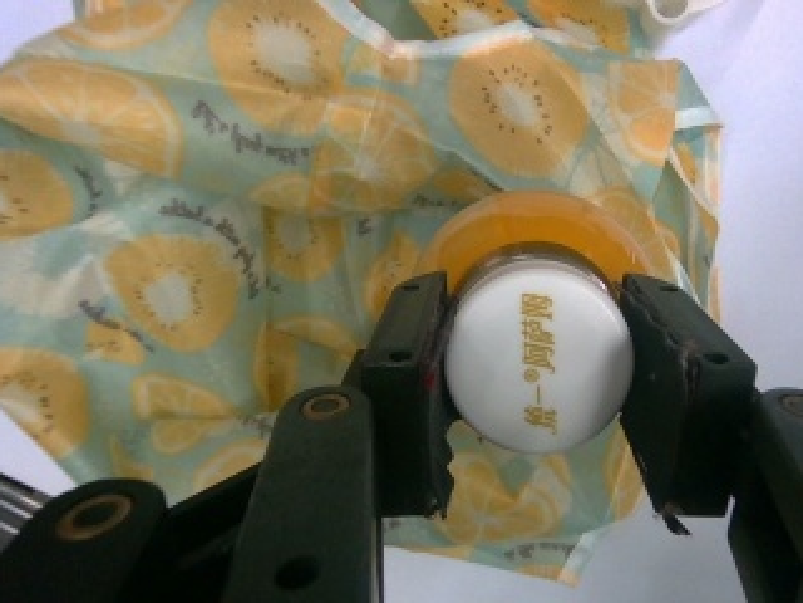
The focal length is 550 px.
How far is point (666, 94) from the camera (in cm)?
18.5
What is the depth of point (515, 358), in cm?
9.1
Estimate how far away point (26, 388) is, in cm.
18.7
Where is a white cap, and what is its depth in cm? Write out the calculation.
Position in the image: (538, 360)
Opposite edges: (538, 260), (538, 450)
Size in the image = 450 - 260 = 190 px
Physical size ≈ 3.3 cm
Depth = focal length * physical size / size in the image = 550 * 3.3 / 190 = 9.6 cm
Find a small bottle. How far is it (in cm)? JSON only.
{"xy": [533, 252], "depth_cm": 9.7}
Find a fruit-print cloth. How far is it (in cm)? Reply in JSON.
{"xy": [224, 154], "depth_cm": 17.4}
